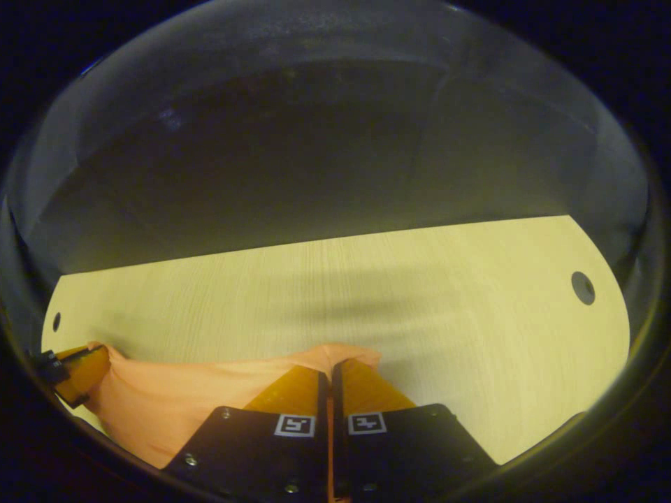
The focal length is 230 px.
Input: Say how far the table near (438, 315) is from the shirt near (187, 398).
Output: Approx. 27.6 cm.
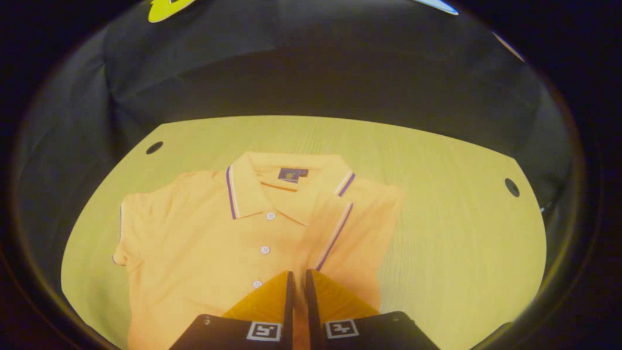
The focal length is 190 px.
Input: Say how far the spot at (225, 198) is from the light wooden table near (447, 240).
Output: Approx. 29.0 cm.
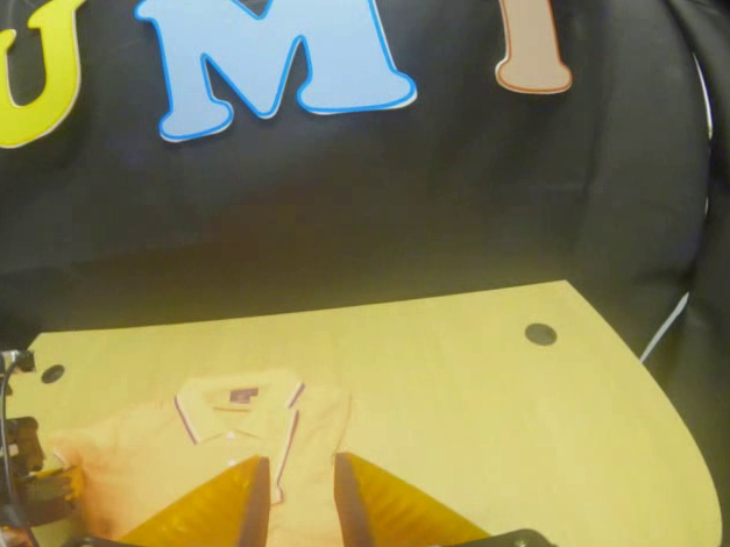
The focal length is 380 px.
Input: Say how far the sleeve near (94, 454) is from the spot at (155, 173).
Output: Approx. 47.3 cm.
